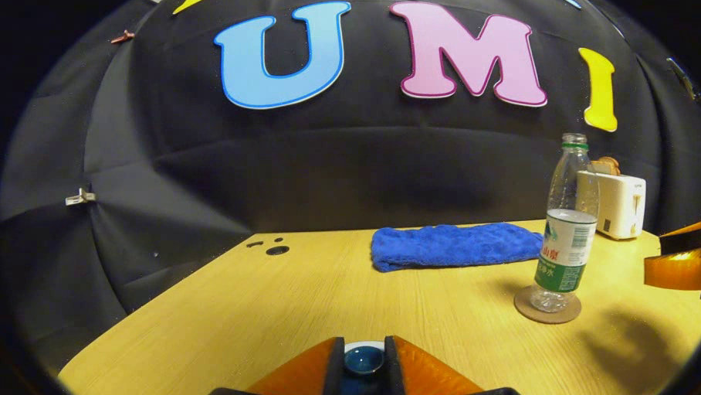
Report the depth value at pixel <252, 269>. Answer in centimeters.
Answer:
about 43.0 centimeters
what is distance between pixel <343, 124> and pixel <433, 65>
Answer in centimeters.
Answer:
about 24.1 centimeters
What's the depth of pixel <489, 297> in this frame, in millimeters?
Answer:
about 255 millimeters
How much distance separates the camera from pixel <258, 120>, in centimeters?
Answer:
about 50.7 centimeters
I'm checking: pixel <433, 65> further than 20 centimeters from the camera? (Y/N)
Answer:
Y
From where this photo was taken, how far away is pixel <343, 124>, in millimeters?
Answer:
about 497 millimeters
